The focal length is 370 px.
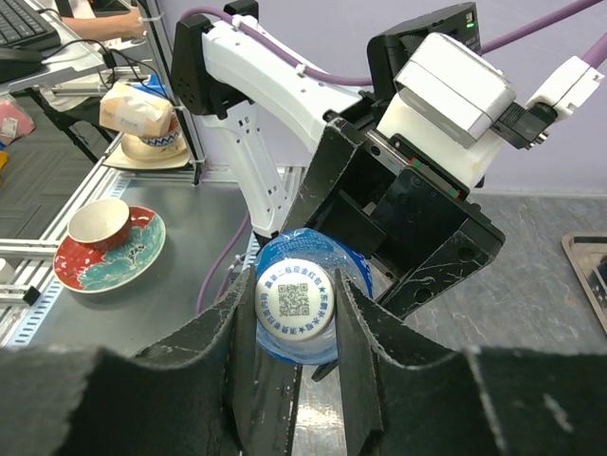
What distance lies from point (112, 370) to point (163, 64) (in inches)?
30.94

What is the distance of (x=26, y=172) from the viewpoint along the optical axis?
2325 mm

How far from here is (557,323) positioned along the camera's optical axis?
1.955ft

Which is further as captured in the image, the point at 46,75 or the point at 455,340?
the point at 455,340

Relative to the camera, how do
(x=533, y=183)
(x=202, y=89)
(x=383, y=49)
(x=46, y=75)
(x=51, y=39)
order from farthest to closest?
1. (x=533, y=183)
2. (x=51, y=39)
3. (x=46, y=75)
4. (x=202, y=89)
5. (x=383, y=49)

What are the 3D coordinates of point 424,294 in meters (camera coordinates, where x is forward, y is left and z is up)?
(0.196, -0.065, -0.035)

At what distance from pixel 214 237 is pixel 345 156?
613mm

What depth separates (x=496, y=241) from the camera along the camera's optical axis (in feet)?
0.578

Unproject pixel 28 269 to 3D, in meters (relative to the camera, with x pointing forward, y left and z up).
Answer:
(0.740, 0.550, -0.082)

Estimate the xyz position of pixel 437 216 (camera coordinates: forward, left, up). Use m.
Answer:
(0.192, -0.070, 0.006)

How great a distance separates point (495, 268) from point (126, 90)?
84.7 cm

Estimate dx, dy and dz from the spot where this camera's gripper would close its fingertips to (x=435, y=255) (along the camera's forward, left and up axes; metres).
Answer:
(0.036, -0.069, 0.008)

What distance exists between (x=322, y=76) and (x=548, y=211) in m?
0.650

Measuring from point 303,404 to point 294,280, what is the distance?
18.48 inches

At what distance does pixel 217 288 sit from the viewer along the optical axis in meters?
0.682

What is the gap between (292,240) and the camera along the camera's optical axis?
0.599ft

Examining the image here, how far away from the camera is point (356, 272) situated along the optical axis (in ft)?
0.572

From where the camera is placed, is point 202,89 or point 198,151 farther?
point 198,151

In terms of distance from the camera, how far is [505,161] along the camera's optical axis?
32.14 inches

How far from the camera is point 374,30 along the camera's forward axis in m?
0.648

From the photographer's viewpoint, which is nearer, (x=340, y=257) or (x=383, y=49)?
(x=340, y=257)

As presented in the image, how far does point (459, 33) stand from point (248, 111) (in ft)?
1.022

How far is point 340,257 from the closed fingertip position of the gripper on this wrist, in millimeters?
32

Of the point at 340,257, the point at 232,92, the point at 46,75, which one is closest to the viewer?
the point at 340,257

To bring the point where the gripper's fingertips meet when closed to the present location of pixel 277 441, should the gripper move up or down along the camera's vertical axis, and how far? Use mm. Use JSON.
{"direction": "down", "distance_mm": 18}

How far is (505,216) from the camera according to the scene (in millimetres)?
757

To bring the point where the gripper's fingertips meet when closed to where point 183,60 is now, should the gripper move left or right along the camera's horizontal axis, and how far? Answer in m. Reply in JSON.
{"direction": "left", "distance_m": 0.130}
